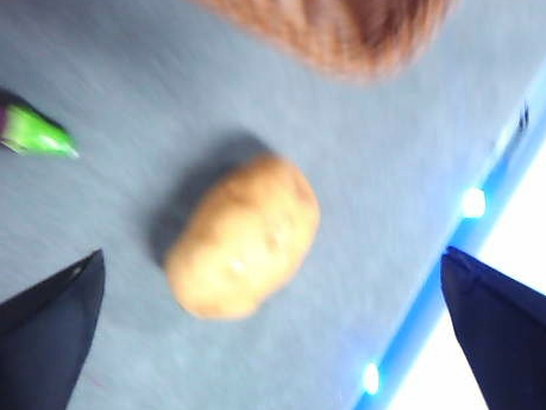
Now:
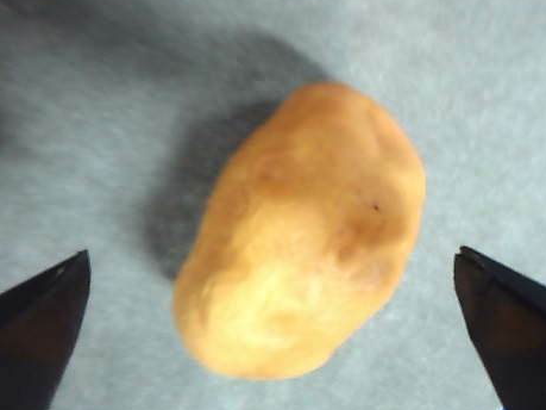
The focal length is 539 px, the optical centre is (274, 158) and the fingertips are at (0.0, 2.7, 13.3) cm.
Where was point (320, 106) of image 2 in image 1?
[268, 168]
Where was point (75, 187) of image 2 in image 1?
[115, 195]
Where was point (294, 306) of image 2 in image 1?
[240, 268]
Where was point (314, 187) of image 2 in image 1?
[260, 207]
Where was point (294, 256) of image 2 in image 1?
[245, 241]
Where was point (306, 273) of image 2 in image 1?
[249, 251]
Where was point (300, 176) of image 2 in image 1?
[253, 200]
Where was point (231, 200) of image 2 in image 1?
[215, 207]
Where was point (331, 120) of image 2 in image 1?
[273, 175]
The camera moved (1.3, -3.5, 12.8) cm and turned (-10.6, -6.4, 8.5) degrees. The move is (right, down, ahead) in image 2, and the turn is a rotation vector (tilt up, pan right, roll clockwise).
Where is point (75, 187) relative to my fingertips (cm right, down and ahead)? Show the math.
Same point in image 1: (115, 195)
Lens distortion: small
With the camera's turn undone = (115, 195) rotated by (10.6, 6.4, -8.5) degrees = (178, 114)
Disparity in x = 178 - 75 = 103 px
Pixels from centre = 178 - 274 = -96 px
Depth = (focal length · move right - pixels from centre · move ahead) / disparity = (539 · 1.3 - (-96) · 12.8) / 103 = (700.7 - (-1228.8)) / 103 = 1929.5 / 103 = 18.7 cm
Right of the camera = (x - centre x) · depth / focal length = (75 - 274) · 18.7 / 539 = -6.9 cm
Down from the camera = (y - centre y) · depth / focal length = (187 - 158) · 18.7 / 539 = 1.0 cm
Offset = (right, down, depth) - fingertips = (-6.9, 1.0, 18.7) - (0.0, 2.7, 13.3) = (-6.9, -1.7, 5.4) cm
Between the fingers? no
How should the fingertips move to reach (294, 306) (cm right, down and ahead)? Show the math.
Same point in image 1: (240, 268)
Lens distortion: small
With the camera's turn undone = (240, 268) rotated by (10.6, 6.4, -8.5) degrees = (309, 166)
Disparity in y = 166 - 306 = -140 px
Pixels from centre = 166 - 158 = 8 px
Depth = (focal length · move down - pixels from centre · move ahead) / disparity = (539 · (-3.5) - 8 · 12.8) / (-140) = (-1886.5 - 102.4) / (-140) = -1988.9 / (-140) = 14.2 cm
Right of the camera = (x - centre x) · depth / focal length = (294 - 274) · 14.2 / 539 = 0.5 cm
Down from the camera = (y - centre y) · depth / focal length = (306 - 158) · 14.2 / 539 = 3.9 cm
Offset = (right, down, depth) - fingertips = (0.5, 3.9, 14.2) - (0.0, 2.7, 13.3) = (0.5, 1.2, 0.9) cm
Between the fingers? maybe
